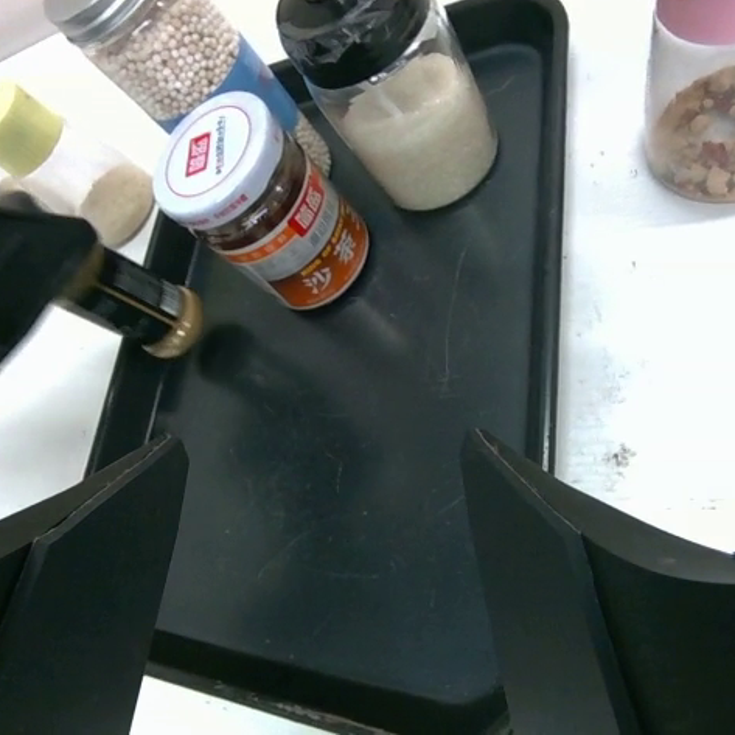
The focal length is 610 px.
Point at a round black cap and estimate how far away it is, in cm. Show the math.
Position in the image: (345, 36)
Edges: (282, 39), (414, 39)
Size in the image = 414 - 282 = 132 px
Actual size: about 5.0 cm
Depth = focal length * actual size / size in the image = 610 * 5.0 / 132 = 23.1 cm
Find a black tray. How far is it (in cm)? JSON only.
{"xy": [325, 594], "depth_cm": 26.1}
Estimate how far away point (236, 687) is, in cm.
24.4
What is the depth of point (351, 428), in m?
0.28
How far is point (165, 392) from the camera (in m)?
0.35
